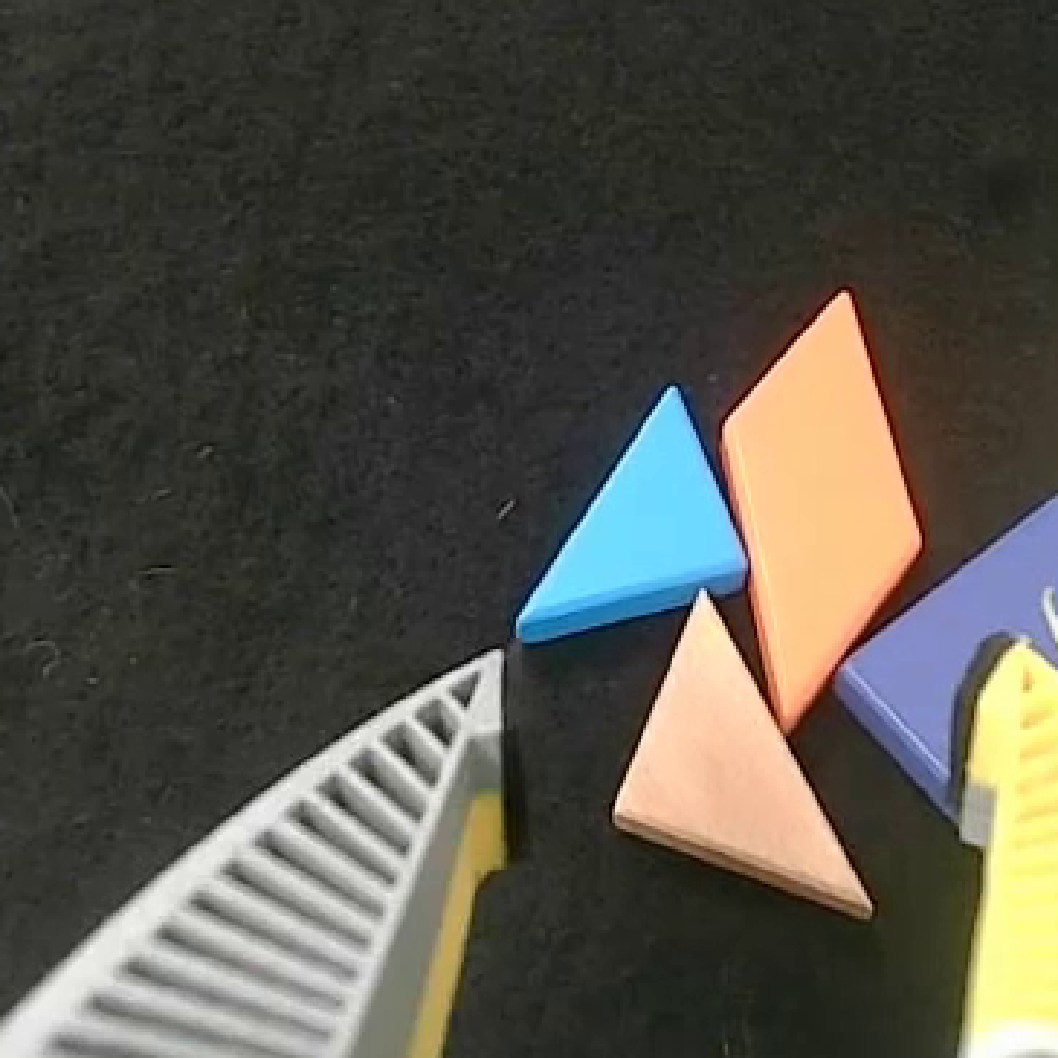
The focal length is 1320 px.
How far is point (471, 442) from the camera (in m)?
0.206
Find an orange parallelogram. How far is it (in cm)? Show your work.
Pixel: (815, 500)
Edge pixels: (740, 526), (907, 492)
Span in pixels = √((907 − 740)² + (526 − 492)²) = 170 px
Actual span ≈ 2.5 cm
Distance = focal length × actual span ÷ span in pixels = 1320 × 2.5 ÷ 170 = 19.4 cm
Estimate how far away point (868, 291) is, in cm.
22.3
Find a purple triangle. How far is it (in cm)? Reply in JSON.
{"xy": [929, 656], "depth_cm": 18.0}
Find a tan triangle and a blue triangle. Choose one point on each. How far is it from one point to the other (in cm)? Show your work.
Tan triangle: at (737, 772), depth ≈ 17.2 cm
Blue triangle: at (633, 540), depth ≈ 18.7 cm
Gap in the image plane ≈ 3.2 cm
Depth gap = 18.7 − 17.2 = 1.5 cm
Total distance = √(gap in the image plane² + depth gap²) = √(3.2² + 1.5²) = 3.5 cm
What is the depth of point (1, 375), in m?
0.210
